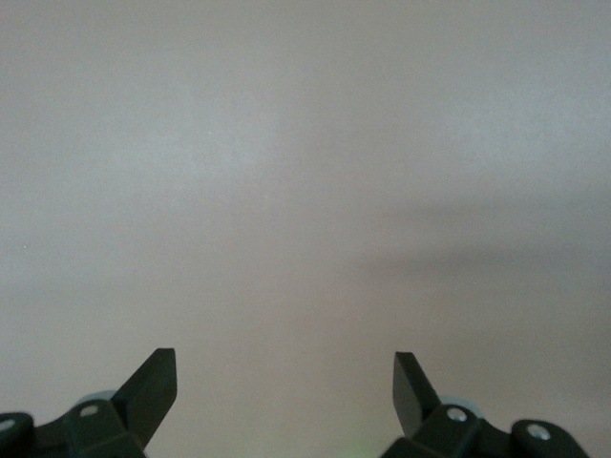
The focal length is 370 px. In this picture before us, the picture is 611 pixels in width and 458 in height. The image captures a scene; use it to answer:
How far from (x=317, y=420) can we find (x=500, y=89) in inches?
25.19

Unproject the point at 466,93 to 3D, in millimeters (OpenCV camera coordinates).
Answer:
(247, -220, 576)

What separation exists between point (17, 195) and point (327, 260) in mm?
540

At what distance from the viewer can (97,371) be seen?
0.670 metres

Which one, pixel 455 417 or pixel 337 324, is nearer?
pixel 455 417

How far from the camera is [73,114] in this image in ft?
1.976

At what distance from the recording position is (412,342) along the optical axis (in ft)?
2.101

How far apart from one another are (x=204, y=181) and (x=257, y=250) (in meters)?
0.143

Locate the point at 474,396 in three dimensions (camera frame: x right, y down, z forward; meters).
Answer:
(0.294, 0.290, 0.651)

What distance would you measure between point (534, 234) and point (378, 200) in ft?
0.864

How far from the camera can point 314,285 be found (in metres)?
0.632

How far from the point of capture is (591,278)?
2.012ft

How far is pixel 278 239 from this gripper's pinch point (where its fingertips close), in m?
0.462

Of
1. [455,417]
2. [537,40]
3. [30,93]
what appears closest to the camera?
[455,417]

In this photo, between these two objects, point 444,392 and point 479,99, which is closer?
point 479,99

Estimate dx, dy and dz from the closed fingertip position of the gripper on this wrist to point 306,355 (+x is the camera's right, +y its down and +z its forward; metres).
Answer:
(0.008, 0.153, 0.487)

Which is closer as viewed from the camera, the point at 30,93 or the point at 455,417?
the point at 455,417

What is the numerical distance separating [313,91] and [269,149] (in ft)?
0.377

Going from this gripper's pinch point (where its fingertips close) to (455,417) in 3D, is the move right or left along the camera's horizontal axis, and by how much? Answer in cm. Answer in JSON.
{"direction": "right", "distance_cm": 5.2}

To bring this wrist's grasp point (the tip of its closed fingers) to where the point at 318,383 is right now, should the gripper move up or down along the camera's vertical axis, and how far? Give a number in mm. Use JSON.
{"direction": "down", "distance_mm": 205}

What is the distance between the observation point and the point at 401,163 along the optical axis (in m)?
0.596

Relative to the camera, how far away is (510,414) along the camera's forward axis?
25.75 inches

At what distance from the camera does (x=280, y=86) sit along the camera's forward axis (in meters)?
0.584

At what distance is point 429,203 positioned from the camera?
23.79 inches

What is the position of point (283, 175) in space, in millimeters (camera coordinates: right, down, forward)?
(-42, -95, 605)

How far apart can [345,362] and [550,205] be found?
43.1cm

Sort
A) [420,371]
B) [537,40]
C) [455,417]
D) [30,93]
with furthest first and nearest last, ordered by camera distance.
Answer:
[30,93] → [537,40] → [420,371] → [455,417]
